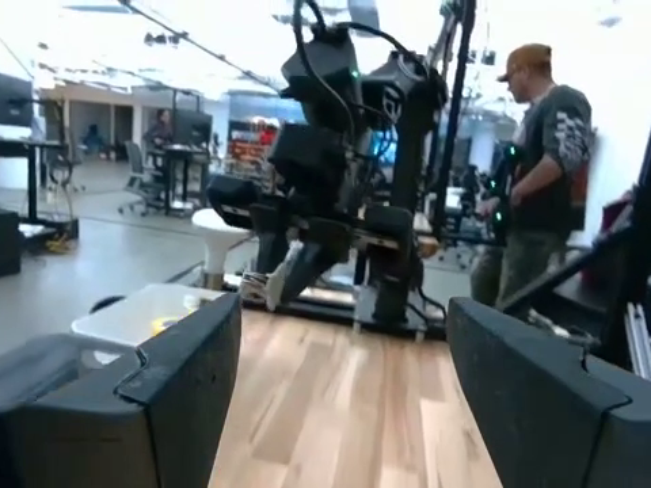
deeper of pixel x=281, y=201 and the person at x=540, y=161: the person at x=540, y=161
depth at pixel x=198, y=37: 15 ft
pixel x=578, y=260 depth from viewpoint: 2 ft
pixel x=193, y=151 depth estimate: 17 ft
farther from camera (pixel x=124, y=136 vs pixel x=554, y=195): pixel x=124, y=136
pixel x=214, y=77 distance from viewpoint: 16 ft
